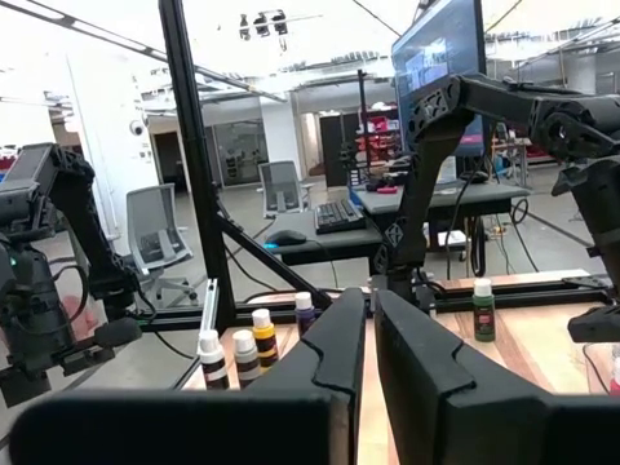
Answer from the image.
Q: distance between the surface at column 221, row 381 and the surface at column 106, row 182? Reply in plain English.
The Euclidean distance from the surface at column 221, row 381 to the surface at column 106, row 182 measures 140.1 inches.
Work out whether the surface at column 495, row 322 or the surface at column 106, row 182 is the more distant one. Reply in plain English.
Between the surface at column 106, row 182 and the surface at column 495, row 322, the one that lies farther from the camera is the surface at column 106, row 182.
What's the distance from my viewpoint to the surface at column 518, row 20? Reply in plain English.
Looking through the camera, the surface at column 518, row 20 is about 183.4 inches away.
I want to know how far the surface at column 413, row 146 is from the camera. Reply in plain English.
From the lens, the surface at column 413, row 146 is about 24.7 inches away.
